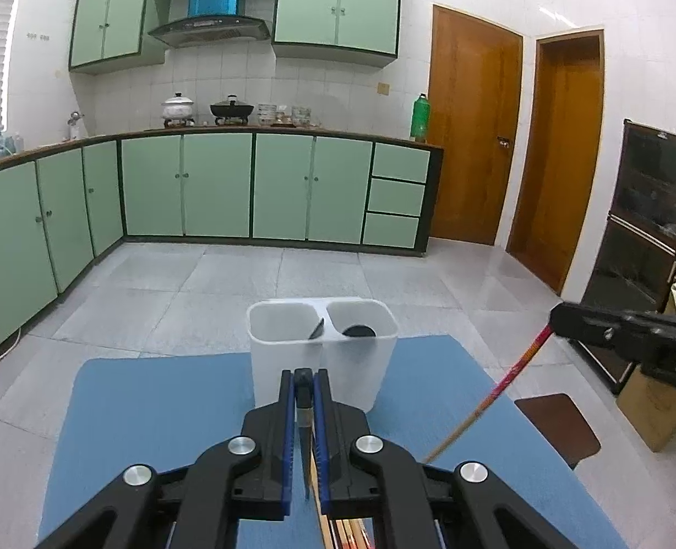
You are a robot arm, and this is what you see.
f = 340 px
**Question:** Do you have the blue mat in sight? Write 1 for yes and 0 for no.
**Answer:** 1

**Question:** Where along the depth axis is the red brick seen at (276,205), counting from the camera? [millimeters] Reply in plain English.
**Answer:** I don't see a red brick.

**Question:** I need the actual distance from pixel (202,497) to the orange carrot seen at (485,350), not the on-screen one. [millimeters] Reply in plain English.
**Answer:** I don't see any orange carrot in this image.

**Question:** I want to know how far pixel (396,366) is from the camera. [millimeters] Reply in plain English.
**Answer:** The estimated depth of pixel (396,366) from the camera is 468 mm.

